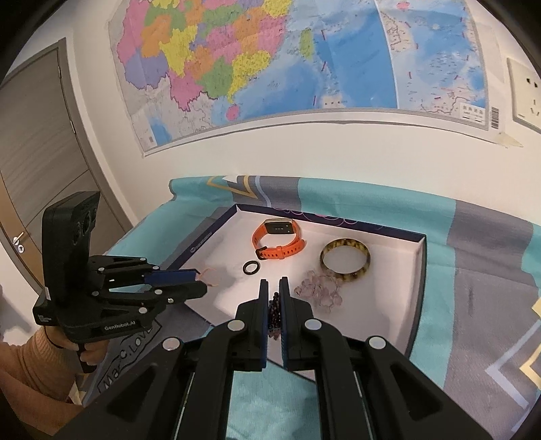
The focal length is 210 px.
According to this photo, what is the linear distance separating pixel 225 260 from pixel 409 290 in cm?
24.2

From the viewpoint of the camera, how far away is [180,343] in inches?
2.46

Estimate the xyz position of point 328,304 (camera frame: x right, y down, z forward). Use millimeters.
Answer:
(59, 72, 200)

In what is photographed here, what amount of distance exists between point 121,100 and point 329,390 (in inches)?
35.10

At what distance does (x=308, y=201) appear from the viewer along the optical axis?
1.119ft

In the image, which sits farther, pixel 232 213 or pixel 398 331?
pixel 232 213

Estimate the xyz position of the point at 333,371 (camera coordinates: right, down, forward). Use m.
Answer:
(0.019, 0.041, 0.050)

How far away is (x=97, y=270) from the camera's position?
0.507ft

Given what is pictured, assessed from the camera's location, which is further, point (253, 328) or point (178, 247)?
point (178, 247)

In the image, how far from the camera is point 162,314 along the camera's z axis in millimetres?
242

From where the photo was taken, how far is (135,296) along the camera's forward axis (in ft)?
0.462

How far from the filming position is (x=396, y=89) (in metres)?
0.175

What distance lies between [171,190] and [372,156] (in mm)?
559

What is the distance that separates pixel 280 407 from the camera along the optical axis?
0.434ft

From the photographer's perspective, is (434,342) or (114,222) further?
(114,222)

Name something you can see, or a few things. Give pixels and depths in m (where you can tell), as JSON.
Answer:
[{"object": "purple bracelet", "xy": [275, 312]}, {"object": "map", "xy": [270, 61], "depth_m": 0.230}]

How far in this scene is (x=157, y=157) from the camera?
580mm

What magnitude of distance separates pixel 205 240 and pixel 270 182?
0.156m
